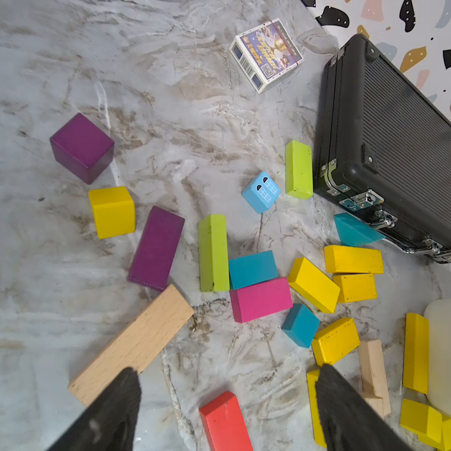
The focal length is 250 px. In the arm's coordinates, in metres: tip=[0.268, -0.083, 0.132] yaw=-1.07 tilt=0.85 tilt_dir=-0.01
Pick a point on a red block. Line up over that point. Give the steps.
Red block: at (224, 422)
Where the gripper would land: (157, 340)
Error right in the picture ≈ 0.055 m
Error up in the picture ≈ -0.060 m
Picture right, in the arm's axes = (cos(yaw), sin(yaw)) = (cos(-1.07), sin(-1.07)) = (0.480, -0.877)
Picture up, in the arm's axes = (-sin(yaw), cos(yaw)) = (0.877, 0.480)
Move = error right × picture right + error up × picture up = 0.055 × (0.480, -0.877) + (-0.060) × (0.877, 0.480) = (-0.026, -0.077) m
Goal = tip + move = (0.268, -0.083) + (-0.026, -0.077) = (0.242, -0.160) m
Distance to move = √((-0.026)² + (-0.077)²) = 0.081 m
Lined up before moving (within 0.02 m)? 0.081 ≥ 0.02, so no
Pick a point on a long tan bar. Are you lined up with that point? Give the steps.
Long tan bar: at (137, 343)
Where the gripper would land: (157, 340)
Error right in the picture ≈ -0.014 m
Error up in the picture ≈ -0.001 m
Picture right, in the arm's axes = (cos(yaw), sin(yaw)) = (cos(-1.07), sin(-1.07)) = (0.480, -0.877)
Picture up, in the arm's axes = (-sin(yaw), cos(yaw)) = (0.877, 0.480)
Move = error right × picture right + error up × picture up = -0.014 × (0.480, -0.877) + (-0.001) × (0.877, 0.480) = (-0.008, 0.012) m
Goal = tip + move = (0.268, -0.083) + (-0.008, 0.012) = (0.260, -0.071) m
Distance to move = √((-0.008)² + 0.012²) = 0.014 m
Lined up (within 0.02 m)? 0.014 < 0.02, so yes
